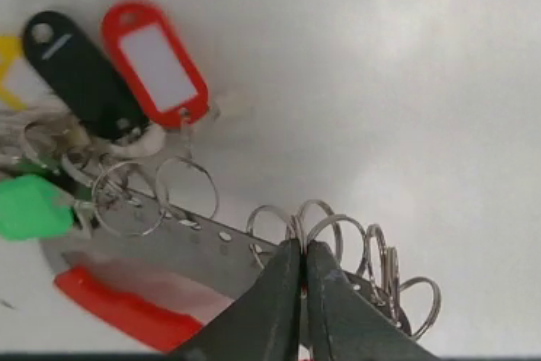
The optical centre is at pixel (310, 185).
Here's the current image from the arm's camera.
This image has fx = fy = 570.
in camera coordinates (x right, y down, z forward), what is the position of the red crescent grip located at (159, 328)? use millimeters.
(-55, 52, 208)
